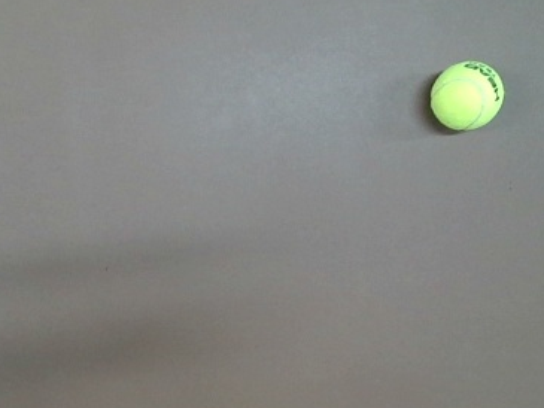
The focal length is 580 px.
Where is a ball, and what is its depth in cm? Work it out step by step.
Position in the image: (468, 93)
Endpoints: (467, 61), (467, 130)
Apparent size = 130 - 61 = 69 px
Actual size ≈ 6.5 cm
Depth = focal length * actual size / apparent size = 580 * 6.5 / 69 = 54.6 cm
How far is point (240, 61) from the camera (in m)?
0.602
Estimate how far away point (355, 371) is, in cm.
65.5
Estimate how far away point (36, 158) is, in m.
0.623
